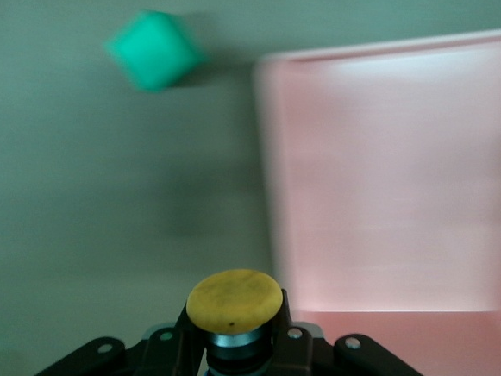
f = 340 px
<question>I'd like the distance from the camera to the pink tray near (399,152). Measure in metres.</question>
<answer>Its depth is about 0.325 metres.</answer>
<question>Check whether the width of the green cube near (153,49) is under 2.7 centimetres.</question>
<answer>no</answer>
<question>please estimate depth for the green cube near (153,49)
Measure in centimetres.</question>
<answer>About 27.4 centimetres from the camera.</answer>
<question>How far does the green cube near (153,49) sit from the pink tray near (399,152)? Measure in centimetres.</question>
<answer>Roughly 24.3 centimetres.</answer>
